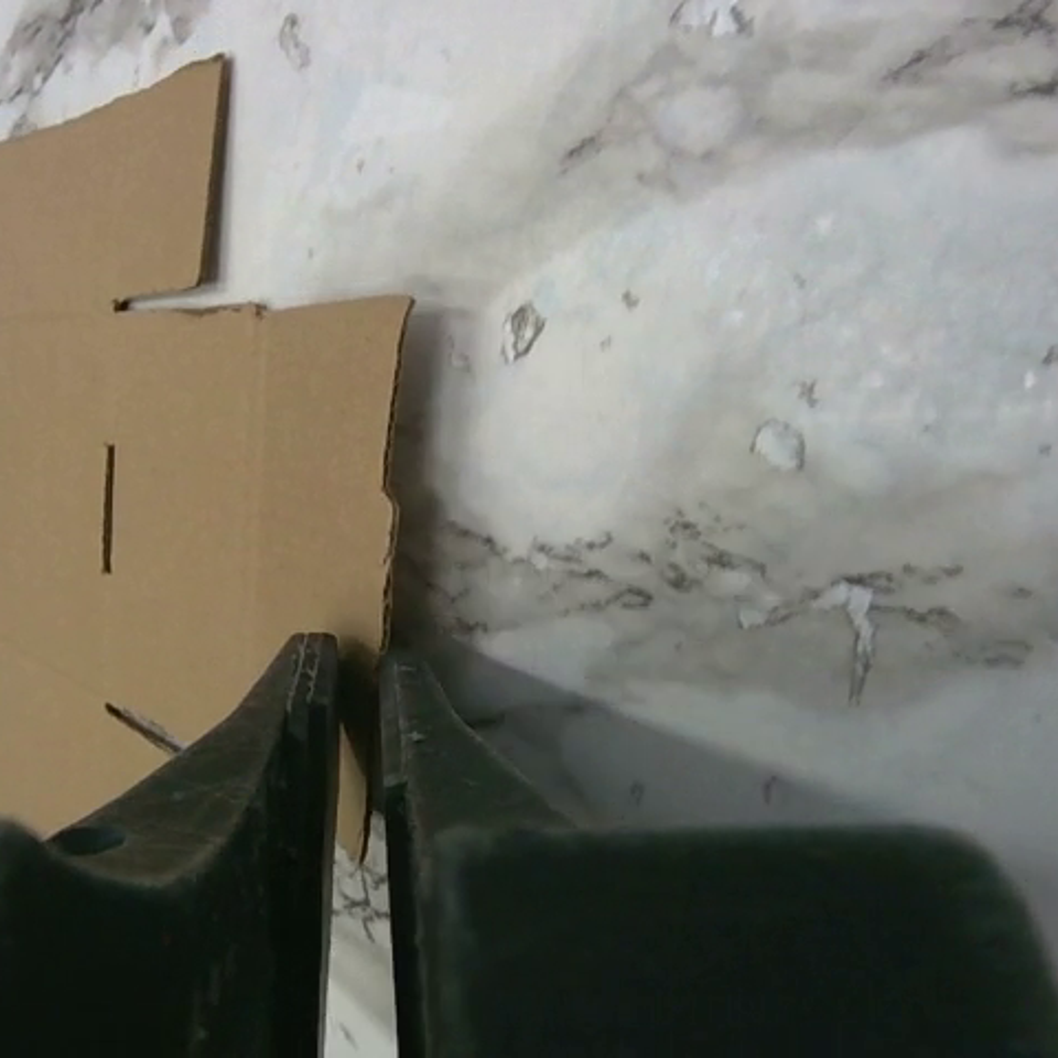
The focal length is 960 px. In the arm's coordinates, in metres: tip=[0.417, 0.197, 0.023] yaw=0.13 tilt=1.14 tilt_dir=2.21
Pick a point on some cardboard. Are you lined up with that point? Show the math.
Cardboard: pixel (95, 461)
Where the gripper would land if lowered vertically: (398, 653)
Error right in the picture ≈ -0.101 m
Error up in the picture ≈ 0.040 m
Picture right, in the arm's axes = (cos(yaw), sin(yaw)) = (cos(0.13), sin(0.13)) = (0.992, 0.130)
Picture up, in the arm's axes = (-sin(yaw), cos(yaw)) = (-0.130, 0.992)
Move = error right * picture right + error up * picture up = -0.101 * (0.992, 0.130) + 0.040 * (-0.130, 0.992) = (-0.105, 0.027) m
Goal = tip + move = (0.417, 0.197) + (-0.105, 0.027) = (0.312, 0.224) m
Length of the move = sqrt((-0.105)^2 + 0.027^2) = 0.108 m
Lined up (within 0.02 m)? 0.108 >= 0.02, so no
